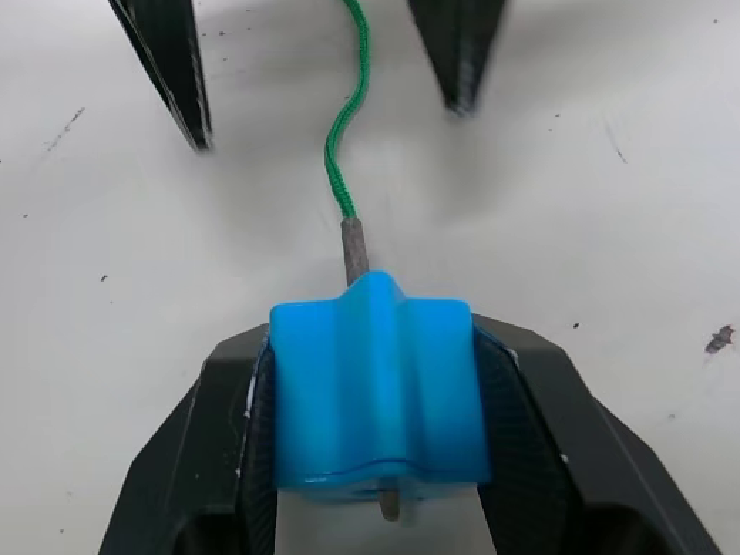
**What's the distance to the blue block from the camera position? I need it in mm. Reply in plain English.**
Seen from the camera, the blue block lies at a depth of 73 mm.

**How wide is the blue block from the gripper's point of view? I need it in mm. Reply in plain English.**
Edge to edge, the blue block spans 29 mm.

